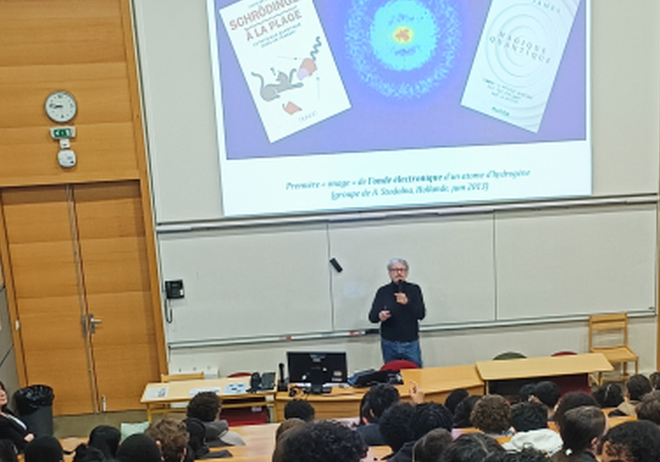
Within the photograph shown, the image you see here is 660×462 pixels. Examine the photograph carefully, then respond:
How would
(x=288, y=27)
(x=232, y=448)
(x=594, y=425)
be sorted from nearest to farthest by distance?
(x=594, y=425) < (x=232, y=448) < (x=288, y=27)

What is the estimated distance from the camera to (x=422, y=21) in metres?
9.06

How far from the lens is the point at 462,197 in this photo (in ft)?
30.4

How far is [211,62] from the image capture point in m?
9.05

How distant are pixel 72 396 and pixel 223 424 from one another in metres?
3.41

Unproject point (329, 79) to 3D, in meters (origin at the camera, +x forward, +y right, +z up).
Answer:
(9.13, 0.00, 1.35)

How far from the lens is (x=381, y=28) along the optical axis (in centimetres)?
906

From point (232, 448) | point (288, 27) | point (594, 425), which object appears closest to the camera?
point (594, 425)

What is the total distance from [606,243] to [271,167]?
10.6 ft

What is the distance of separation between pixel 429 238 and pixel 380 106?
129cm

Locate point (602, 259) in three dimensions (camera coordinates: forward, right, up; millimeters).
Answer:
(9359, 2601, -266)

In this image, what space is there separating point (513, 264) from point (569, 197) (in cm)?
82

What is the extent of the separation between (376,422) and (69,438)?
3575 mm

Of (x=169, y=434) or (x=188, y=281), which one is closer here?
(x=169, y=434)

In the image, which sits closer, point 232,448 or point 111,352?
point 232,448

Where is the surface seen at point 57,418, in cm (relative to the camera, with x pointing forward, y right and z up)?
(967, -258, -179)

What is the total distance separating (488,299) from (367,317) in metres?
1.16

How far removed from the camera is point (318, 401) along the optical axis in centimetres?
827

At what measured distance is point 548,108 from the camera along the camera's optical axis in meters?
9.18

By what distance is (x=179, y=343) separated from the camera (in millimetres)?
9389

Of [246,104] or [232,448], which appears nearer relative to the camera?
[232,448]

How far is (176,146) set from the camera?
9165 mm

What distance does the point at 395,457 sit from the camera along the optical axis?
515cm
